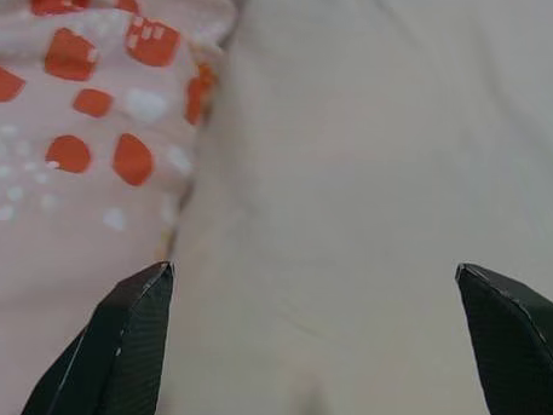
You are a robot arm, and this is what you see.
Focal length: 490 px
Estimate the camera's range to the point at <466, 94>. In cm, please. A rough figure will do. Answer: Maybe 35 cm.
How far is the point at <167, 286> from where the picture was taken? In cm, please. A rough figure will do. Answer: The depth is 11 cm.
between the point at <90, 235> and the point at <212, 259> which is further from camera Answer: That's the point at <212, 259>.
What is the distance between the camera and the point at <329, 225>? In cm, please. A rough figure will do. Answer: The depth is 28 cm.
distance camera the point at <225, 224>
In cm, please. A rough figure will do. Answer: The depth is 29 cm.
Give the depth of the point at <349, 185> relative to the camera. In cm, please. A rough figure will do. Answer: That's 30 cm.
